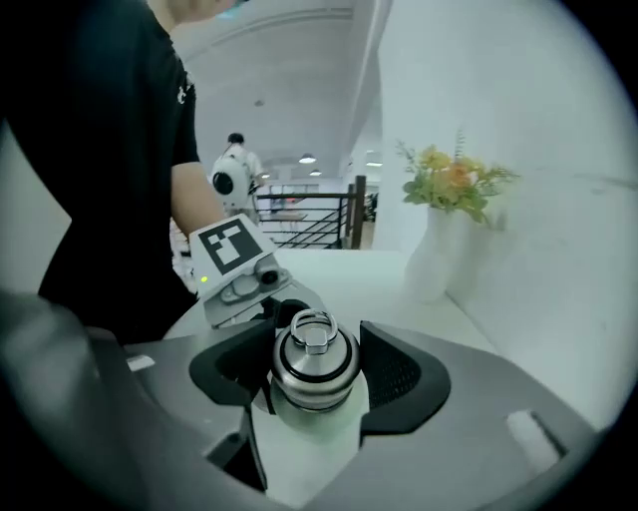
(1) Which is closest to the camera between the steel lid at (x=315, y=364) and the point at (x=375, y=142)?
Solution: the steel lid at (x=315, y=364)
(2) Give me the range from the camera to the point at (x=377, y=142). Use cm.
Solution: 319.7 cm
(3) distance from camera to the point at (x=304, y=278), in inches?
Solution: 16.1 in
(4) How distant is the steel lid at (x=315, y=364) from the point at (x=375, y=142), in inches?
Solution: 176.3 in
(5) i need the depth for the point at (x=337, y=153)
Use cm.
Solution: 383.0 cm
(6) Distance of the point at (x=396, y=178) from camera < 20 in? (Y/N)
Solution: N
